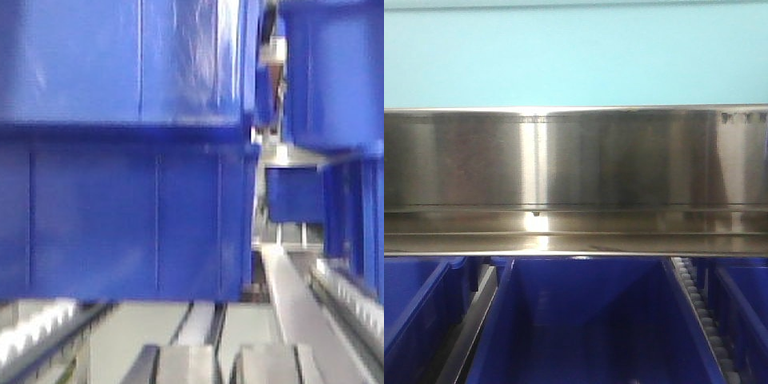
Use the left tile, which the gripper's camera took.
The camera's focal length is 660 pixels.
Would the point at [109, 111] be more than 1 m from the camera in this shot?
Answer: no
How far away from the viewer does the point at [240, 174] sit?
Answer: Around 66.5 cm.
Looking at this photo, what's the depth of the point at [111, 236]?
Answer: Close to 67.7 cm.
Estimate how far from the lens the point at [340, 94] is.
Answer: 72.4 cm.
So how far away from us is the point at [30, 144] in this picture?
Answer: That's 66.0 cm.
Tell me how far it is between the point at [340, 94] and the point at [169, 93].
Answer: Somewhere around 23.6 cm.
